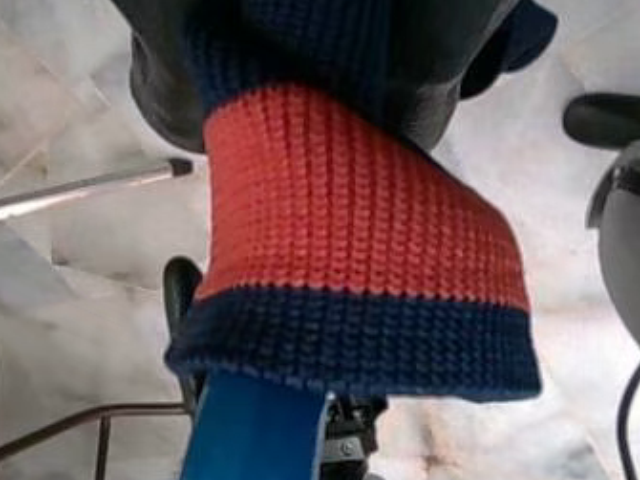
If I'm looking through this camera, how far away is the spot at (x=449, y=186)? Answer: The spot at (x=449, y=186) sits about 63 mm away.
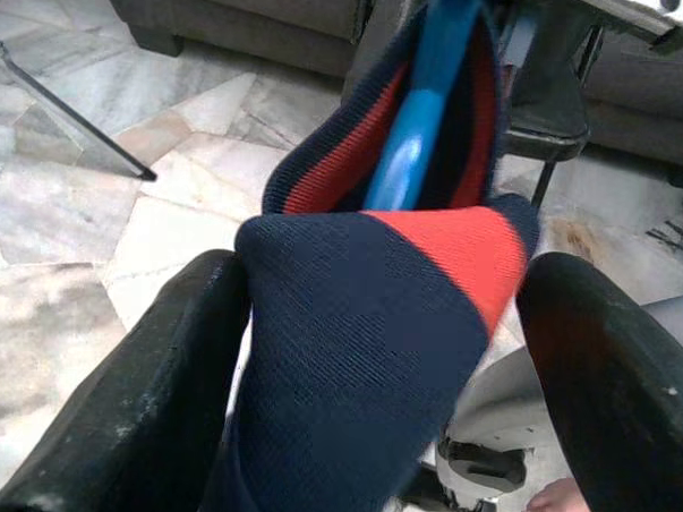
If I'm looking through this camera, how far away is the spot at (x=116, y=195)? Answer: The spot at (x=116, y=195) sits about 1003 mm away.
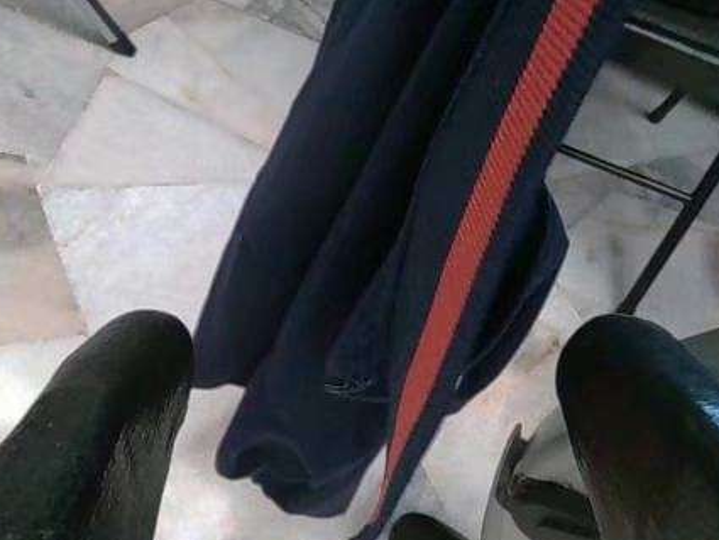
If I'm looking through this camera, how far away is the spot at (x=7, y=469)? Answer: The spot at (x=7, y=469) sits about 60 mm away.
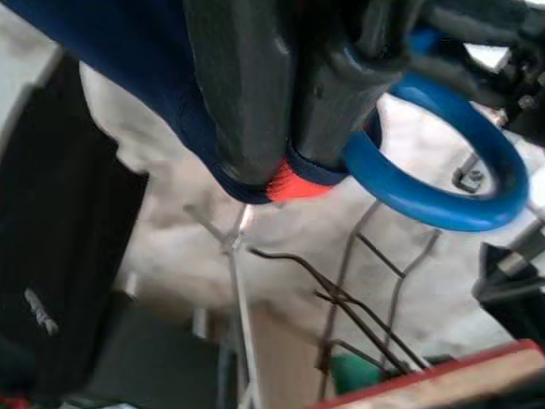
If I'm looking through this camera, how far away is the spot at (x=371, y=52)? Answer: The spot at (x=371, y=52) sits about 69 mm away.
